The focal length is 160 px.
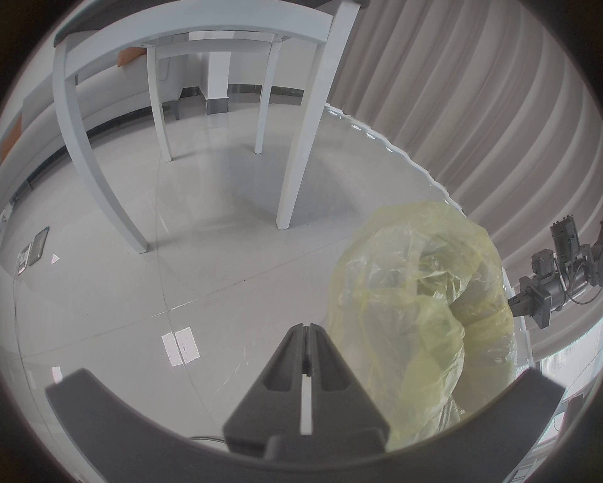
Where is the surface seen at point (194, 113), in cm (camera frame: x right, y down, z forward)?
(-67.8, -81.6, 73.6)

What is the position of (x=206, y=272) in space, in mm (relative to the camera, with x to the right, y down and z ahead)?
(-190, 61, 295)

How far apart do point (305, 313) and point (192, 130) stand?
0.92 metres

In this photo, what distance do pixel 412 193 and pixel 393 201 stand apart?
25.0 cm

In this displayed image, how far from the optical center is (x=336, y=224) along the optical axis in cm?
45.5

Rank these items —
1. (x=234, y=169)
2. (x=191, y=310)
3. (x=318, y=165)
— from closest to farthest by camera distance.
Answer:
1. (x=191, y=310)
2. (x=234, y=169)
3. (x=318, y=165)

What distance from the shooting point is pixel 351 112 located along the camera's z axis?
4.248ft

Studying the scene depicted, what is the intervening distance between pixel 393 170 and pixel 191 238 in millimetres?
1035

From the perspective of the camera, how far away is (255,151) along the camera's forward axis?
559 mm

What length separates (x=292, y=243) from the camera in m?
0.38

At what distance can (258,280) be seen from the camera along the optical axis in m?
0.32

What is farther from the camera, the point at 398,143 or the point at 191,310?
the point at 398,143

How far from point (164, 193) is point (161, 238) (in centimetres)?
16.4

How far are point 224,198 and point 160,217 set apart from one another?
0.18 metres

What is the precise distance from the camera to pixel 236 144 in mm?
583

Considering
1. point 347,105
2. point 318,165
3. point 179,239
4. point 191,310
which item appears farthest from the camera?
point 347,105

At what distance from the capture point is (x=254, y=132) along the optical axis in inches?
26.75

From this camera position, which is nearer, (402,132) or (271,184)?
(271,184)

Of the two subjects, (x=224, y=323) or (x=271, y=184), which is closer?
(x=224, y=323)

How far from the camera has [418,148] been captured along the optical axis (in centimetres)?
95.2

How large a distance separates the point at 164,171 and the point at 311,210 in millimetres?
507

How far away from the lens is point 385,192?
644 mm

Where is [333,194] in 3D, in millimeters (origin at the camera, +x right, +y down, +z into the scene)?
(108, -160, 531)
